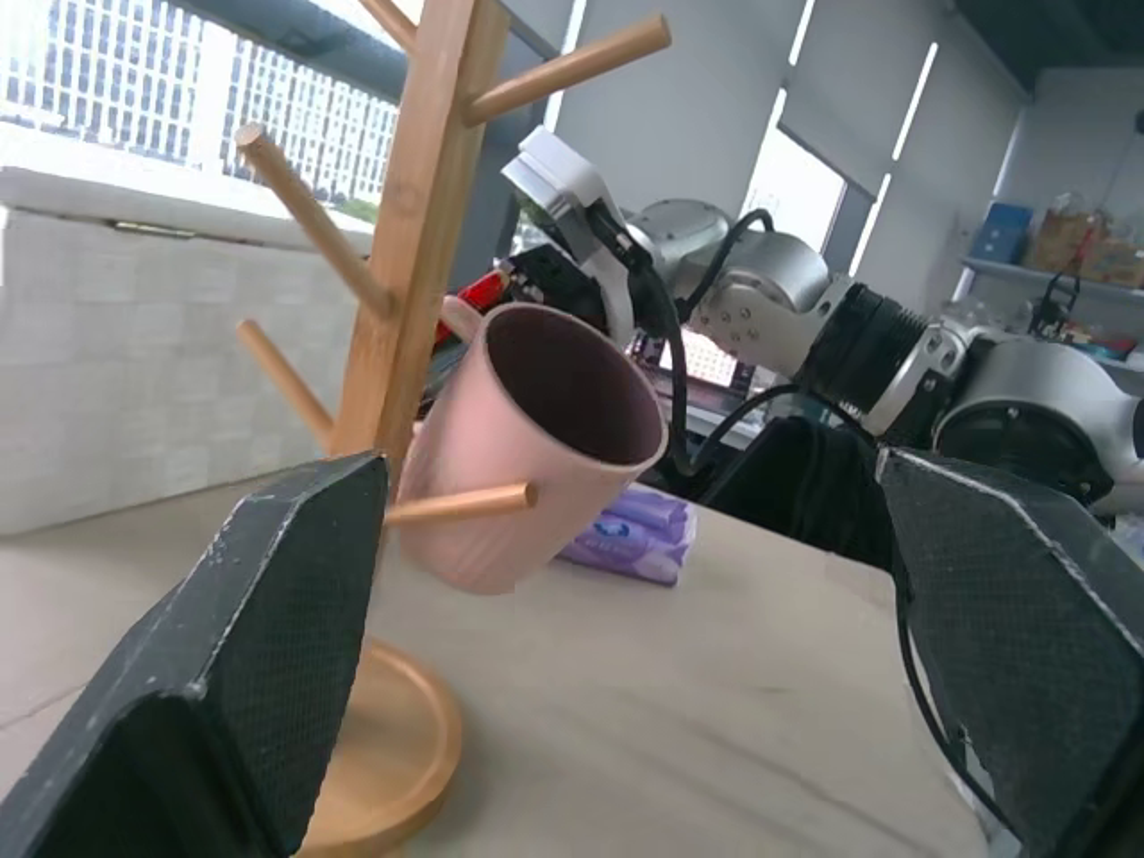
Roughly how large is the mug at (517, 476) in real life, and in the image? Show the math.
Physical size ≈ 11.3 cm
Opposite edges: (453, 584), (603, 335)
Apparent size = √((603 − 453)² + (584 − 335)²) = 291 px
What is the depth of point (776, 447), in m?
0.997
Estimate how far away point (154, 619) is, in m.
0.061
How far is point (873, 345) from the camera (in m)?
0.342
